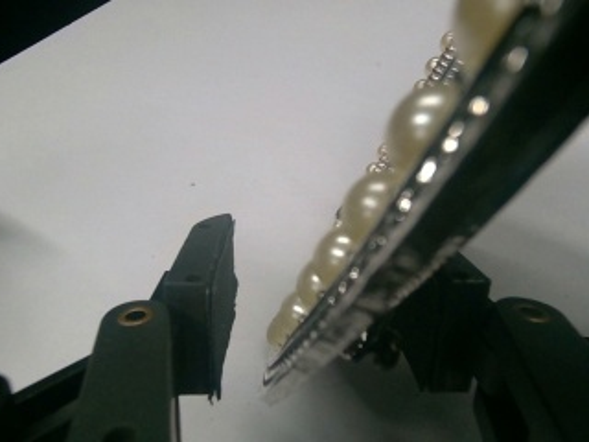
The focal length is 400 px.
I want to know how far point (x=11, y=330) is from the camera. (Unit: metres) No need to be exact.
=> Approx. 0.16 m.
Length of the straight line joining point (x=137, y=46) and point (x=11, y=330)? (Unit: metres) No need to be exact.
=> Approx. 0.27 m.
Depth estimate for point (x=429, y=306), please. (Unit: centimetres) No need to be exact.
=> Approx. 8 cm.
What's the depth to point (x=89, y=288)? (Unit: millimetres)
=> Approx. 169 mm.
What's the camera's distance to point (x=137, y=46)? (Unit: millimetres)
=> Approx. 339 mm.
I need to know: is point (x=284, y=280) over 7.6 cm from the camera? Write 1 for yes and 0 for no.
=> 1
